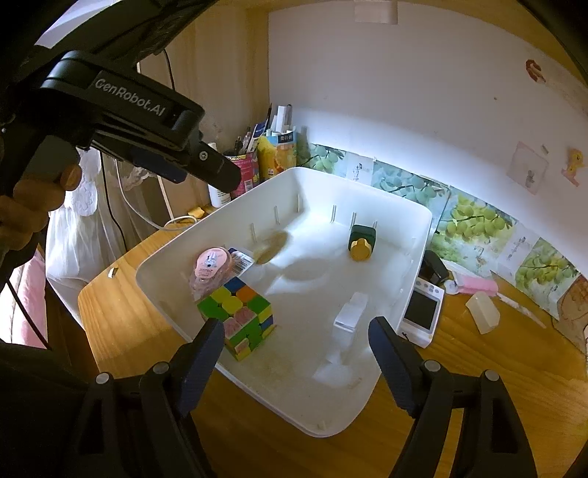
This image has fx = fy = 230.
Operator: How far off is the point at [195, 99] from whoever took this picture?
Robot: About 0.302 meters.
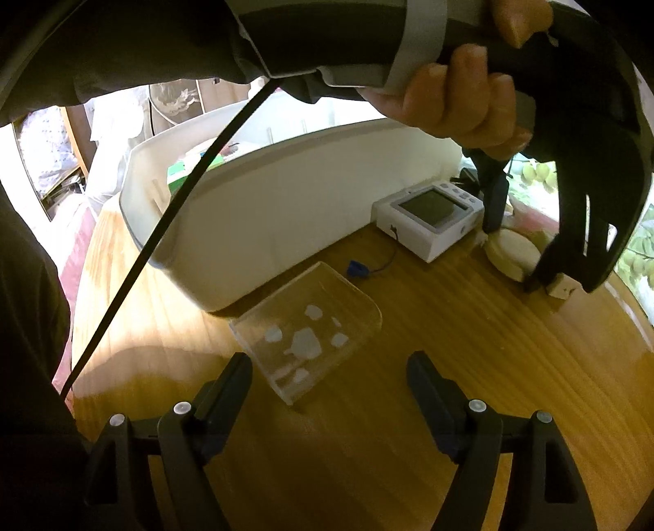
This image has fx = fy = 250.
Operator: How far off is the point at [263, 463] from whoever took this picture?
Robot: About 0.094 meters.
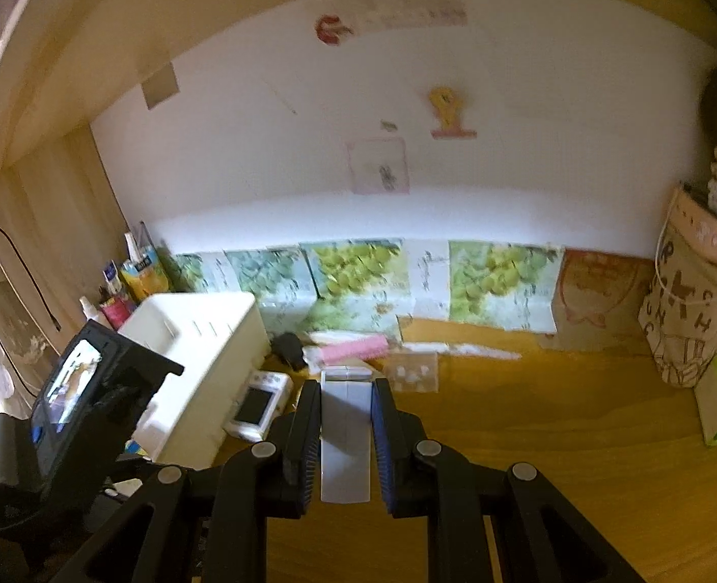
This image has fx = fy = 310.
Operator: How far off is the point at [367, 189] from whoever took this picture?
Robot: About 0.381 meters.
